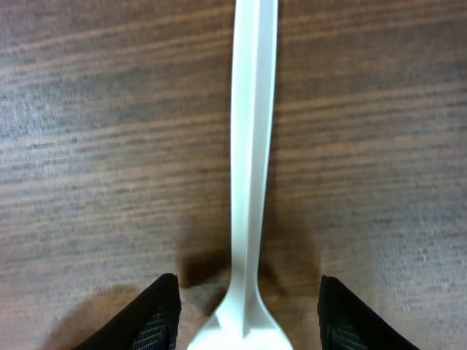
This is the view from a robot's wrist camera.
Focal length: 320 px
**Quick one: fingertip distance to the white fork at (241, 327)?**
1.4 cm away.

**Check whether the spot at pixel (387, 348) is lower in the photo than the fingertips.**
Yes.

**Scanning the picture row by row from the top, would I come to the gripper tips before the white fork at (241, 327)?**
Yes.

